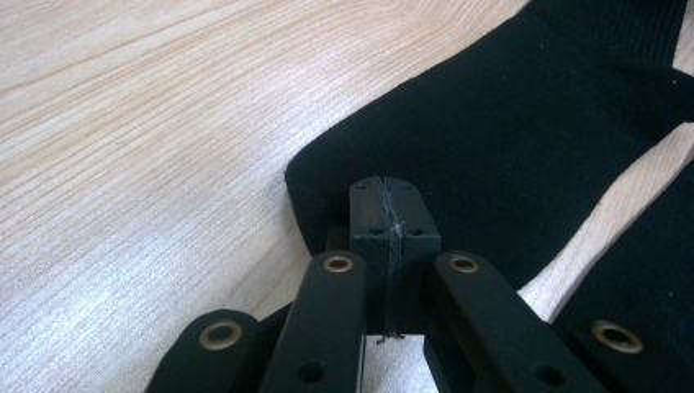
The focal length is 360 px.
The depth gap between the surface at (36, 135) and the farther surface at (650, 102) is 5 centimeters.
The depth gap between the surface at (200, 257) and the farther surface at (308, 138) is 2 centimeters.
The surface at (369, 71) is at a depth of 14 centimeters.
The estimated depth of the surface at (99, 77) from the camera is 12 centimeters.
From the surface at (36, 135) to the surface at (570, 310) it is 18 centimeters.
The estimated depth of the surface at (570, 310) from the camera is 11 centimeters.
The straight-line distance between the surface at (99, 77) and the surface at (650, 102) is 22 centimeters.
